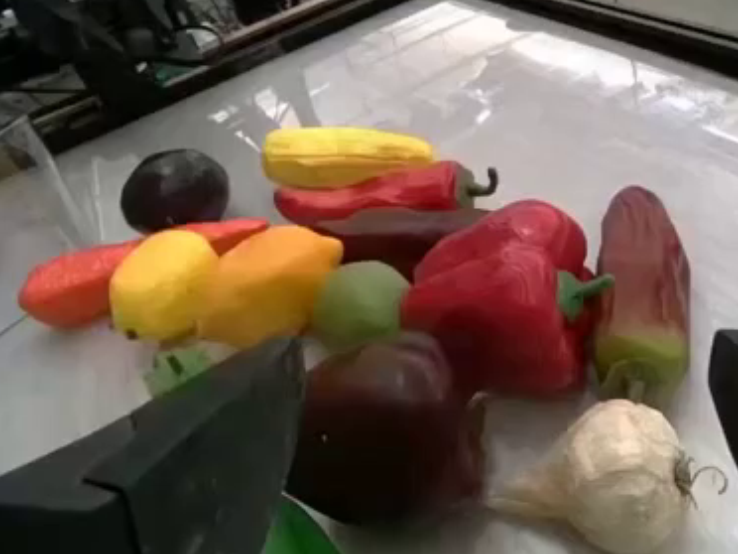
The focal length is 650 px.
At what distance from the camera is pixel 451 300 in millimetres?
229

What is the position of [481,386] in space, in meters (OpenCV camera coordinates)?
(0.042, 0.040, 0.233)

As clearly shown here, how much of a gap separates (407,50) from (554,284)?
0.427m

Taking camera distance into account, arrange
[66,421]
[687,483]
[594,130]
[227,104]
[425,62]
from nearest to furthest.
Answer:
1. [687,483]
2. [66,421]
3. [594,130]
4. [425,62]
5. [227,104]

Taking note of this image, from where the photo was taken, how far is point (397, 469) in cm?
19.7

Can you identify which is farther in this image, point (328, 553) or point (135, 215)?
point (135, 215)

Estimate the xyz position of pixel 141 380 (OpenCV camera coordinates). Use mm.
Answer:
(-114, 52, 344)

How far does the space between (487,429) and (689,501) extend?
8.1 centimetres

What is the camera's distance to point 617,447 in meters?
0.186

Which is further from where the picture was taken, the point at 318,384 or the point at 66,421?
the point at 66,421

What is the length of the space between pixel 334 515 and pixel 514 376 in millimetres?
78

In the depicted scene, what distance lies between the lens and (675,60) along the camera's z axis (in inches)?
16.68

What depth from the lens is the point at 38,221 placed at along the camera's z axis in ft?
1.777

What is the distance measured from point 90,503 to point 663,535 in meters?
0.175

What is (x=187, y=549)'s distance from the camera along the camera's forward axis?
7.3 cm

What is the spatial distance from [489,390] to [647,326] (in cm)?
6.3

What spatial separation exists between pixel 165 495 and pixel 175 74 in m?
0.683

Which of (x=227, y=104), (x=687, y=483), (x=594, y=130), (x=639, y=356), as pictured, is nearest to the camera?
(x=687, y=483)

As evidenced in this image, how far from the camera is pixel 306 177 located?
0.413 m

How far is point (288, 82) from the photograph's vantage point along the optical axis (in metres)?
0.619

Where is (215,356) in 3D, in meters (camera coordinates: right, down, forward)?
(-0.070, 0.037, 0.310)

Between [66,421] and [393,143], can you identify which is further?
[393,143]

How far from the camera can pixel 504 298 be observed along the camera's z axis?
219 millimetres
